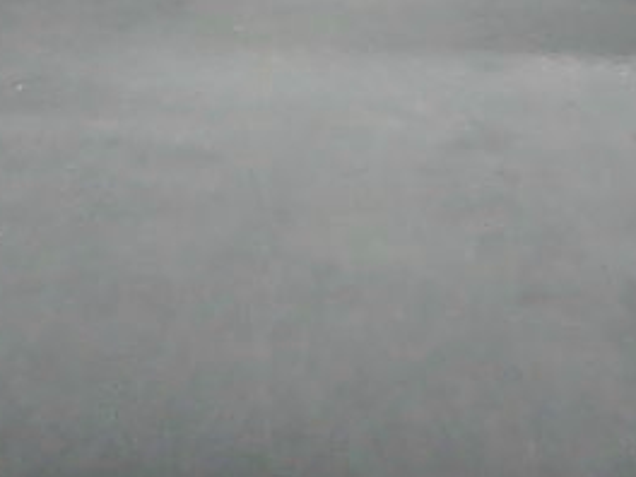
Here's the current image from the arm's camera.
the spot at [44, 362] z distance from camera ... 50 cm
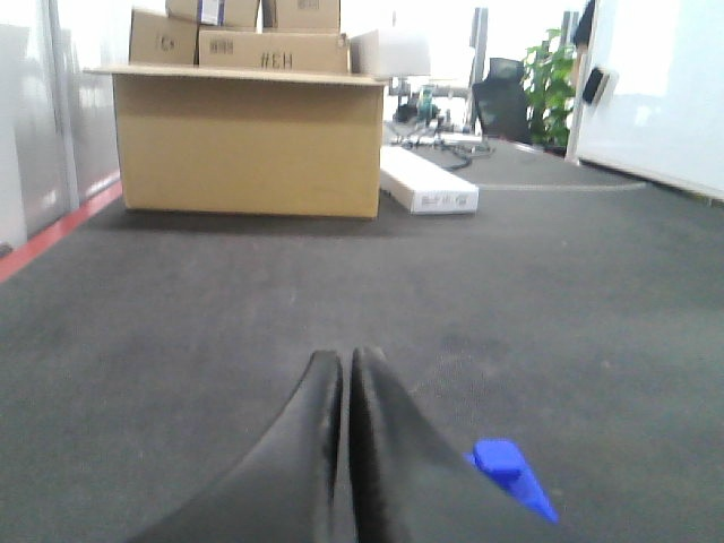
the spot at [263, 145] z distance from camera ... 96 cm
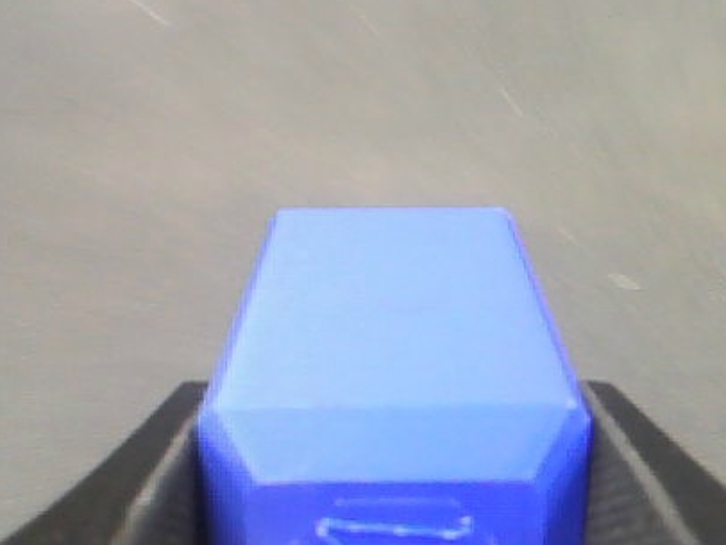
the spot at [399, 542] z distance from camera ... 10 cm
